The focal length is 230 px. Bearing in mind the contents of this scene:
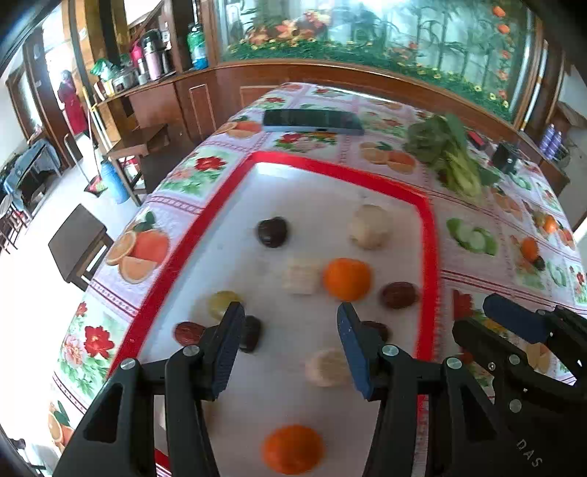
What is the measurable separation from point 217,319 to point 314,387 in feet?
0.280

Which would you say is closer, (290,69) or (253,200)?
(253,200)

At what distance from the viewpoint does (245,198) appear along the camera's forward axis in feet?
0.769

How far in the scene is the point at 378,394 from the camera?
0.062 meters

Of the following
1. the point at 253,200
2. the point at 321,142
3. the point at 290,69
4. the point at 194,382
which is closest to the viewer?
the point at 194,382

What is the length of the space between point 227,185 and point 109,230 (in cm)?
153.7

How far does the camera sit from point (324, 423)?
0.119 meters

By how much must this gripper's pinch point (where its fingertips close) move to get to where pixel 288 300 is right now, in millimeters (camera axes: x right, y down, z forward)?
(-2, 6, 41)

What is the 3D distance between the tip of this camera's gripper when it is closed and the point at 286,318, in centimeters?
3.7

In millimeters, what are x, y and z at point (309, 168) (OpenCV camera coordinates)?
(20, -87, 236)

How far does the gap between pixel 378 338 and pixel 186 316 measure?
0.475 feet

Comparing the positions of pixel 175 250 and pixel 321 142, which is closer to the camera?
pixel 175 250

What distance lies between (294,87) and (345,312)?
548 millimetres

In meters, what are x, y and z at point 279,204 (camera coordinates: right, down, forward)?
(-0.012, -0.045, 0.229)

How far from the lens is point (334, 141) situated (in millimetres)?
308

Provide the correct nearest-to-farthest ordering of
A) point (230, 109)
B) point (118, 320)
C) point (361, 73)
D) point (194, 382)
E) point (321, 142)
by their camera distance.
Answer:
1. point (194, 382)
2. point (118, 320)
3. point (321, 142)
4. point (361, 73)
5. point (230, 109)

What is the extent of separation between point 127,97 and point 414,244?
2121 millimetres

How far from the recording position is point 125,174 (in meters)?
1.104

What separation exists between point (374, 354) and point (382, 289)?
101 millimetres

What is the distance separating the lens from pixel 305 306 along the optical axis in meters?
0.169

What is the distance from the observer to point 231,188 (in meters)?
0.221

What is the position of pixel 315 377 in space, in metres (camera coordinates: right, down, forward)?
(0.014, 0.076, 0.119)

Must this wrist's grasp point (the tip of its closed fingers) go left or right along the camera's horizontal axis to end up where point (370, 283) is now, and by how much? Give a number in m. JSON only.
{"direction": "right", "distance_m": 0.058}

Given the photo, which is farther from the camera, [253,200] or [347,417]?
[253,200]

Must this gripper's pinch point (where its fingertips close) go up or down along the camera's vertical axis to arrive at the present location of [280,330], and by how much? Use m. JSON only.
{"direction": "down", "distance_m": 0.025}

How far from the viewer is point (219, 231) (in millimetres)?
210

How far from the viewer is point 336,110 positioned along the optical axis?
37.5 centimetres
